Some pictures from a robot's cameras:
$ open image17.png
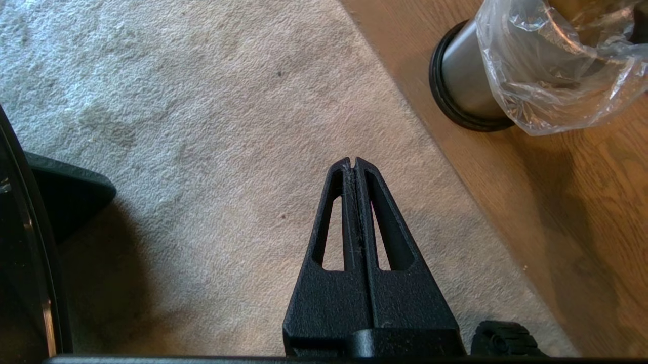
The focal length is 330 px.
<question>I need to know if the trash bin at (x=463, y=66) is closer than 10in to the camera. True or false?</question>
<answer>false</answer>
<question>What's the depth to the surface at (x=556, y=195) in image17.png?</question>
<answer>26.3in</answer>
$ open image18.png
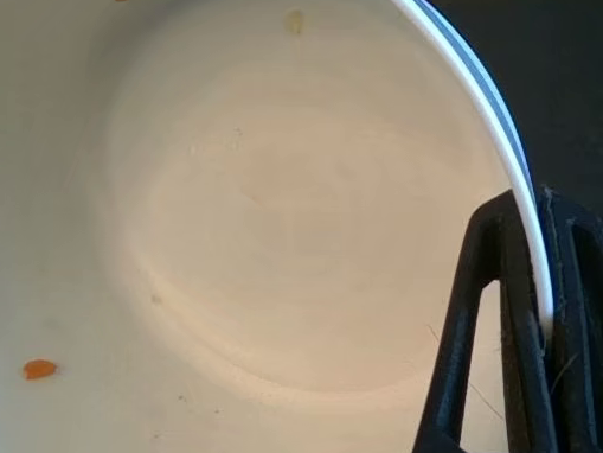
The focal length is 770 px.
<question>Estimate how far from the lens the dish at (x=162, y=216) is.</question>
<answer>7.7in</answer>
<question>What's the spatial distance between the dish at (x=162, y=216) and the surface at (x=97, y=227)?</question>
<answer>0.6in</answer>
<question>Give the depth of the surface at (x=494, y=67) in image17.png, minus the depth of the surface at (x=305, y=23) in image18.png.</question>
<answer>10.8in</answer>
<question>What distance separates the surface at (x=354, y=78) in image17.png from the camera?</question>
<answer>26.3in</answer>
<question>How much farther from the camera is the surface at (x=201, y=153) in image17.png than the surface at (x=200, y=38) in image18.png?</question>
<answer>19.0in</answer>
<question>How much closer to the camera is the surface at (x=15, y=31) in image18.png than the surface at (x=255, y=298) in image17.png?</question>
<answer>18.8in</answer>
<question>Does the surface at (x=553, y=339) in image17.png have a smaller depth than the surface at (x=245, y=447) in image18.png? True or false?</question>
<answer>false</answer>
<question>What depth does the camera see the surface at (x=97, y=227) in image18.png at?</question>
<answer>7.6in</answer>
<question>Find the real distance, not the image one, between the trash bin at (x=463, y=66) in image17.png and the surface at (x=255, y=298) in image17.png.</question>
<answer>22.7in</answer>
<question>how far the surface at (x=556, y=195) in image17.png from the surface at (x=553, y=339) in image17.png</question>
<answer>11.3in</answer>
